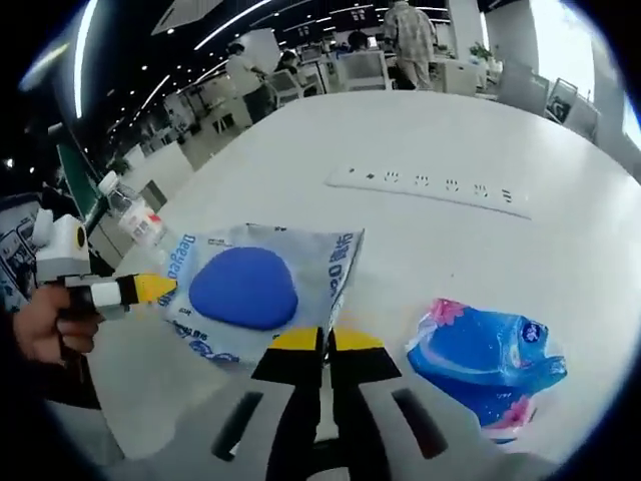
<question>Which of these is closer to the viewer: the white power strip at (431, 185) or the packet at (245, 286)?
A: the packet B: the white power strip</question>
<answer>A</answer>
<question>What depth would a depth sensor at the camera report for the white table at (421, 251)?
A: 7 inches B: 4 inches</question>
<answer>A</answer>
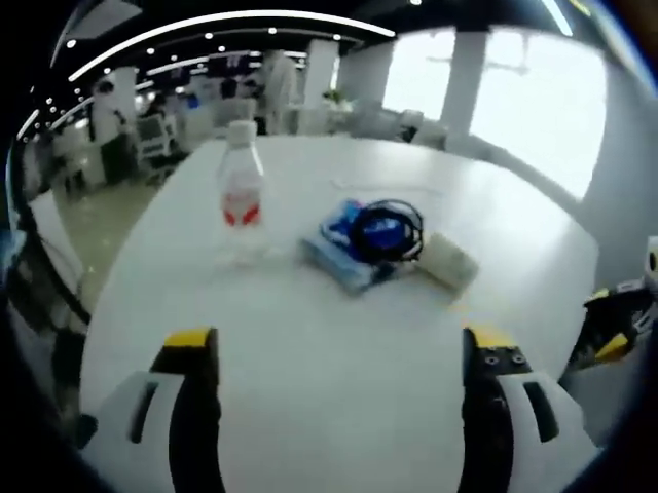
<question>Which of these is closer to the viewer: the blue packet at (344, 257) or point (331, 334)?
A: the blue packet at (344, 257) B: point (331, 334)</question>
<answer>B</answer>
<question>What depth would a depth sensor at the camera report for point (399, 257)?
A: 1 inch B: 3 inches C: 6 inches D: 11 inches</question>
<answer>D</answer>
